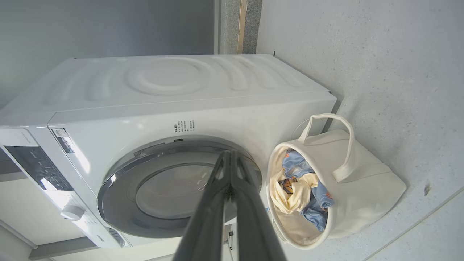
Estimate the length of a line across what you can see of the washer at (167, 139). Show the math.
True size ≈ 64.2 cm
Opposite edges: (165, 56), (171, 237)
Apparent size = √((171 - 165)² + (237 - 56)²) = 181 px
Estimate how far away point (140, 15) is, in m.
0.930
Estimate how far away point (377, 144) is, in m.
0.433
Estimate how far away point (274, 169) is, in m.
0.564
